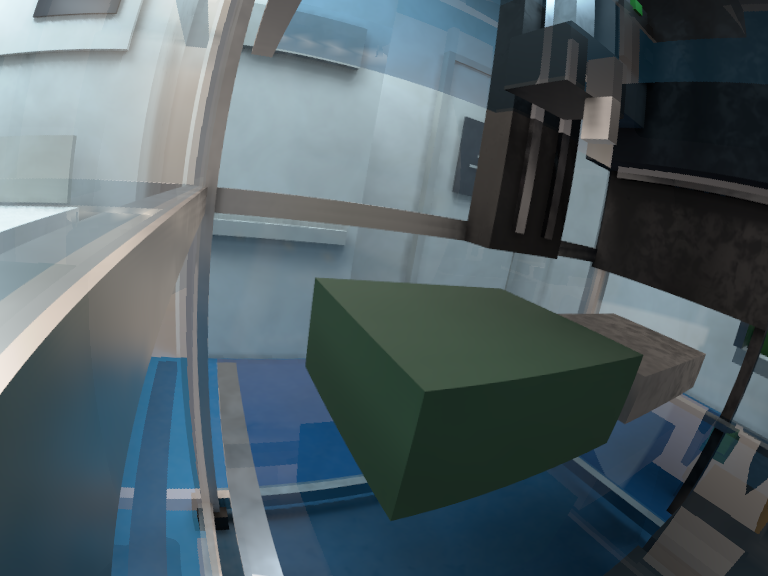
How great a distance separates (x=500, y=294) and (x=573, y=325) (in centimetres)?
17.3

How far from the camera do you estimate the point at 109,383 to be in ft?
0.231

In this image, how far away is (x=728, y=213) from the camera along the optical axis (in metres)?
0.738

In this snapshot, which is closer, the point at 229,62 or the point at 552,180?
the point at 229,62

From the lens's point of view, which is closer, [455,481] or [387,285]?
[455,481]

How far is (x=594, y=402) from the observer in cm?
43.4

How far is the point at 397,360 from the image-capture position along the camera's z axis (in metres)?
0.343

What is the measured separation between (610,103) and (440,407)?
22.40 inches

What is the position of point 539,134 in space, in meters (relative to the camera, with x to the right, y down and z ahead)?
(0.371, -0.366, 0.795)

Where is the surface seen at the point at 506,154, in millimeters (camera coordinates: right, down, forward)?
(279, -304, 789)

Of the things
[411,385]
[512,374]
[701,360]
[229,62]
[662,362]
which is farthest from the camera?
[701,360]

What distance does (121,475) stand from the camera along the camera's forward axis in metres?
0.070

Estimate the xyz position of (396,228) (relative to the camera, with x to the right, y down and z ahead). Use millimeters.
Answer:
(28, -134, 840)

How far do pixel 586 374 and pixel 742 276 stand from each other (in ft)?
2.676

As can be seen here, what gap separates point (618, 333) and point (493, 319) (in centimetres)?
50.9

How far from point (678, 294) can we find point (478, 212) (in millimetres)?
693

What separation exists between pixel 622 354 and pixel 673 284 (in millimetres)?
717

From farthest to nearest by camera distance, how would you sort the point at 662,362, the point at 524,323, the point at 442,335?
1. the point at 662,362
2. the point at 524,323
3. the point at 442,335

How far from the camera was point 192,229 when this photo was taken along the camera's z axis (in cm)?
35.3

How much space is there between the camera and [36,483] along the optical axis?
29mm

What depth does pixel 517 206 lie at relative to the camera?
83.7 cm

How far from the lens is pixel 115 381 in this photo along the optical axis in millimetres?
76
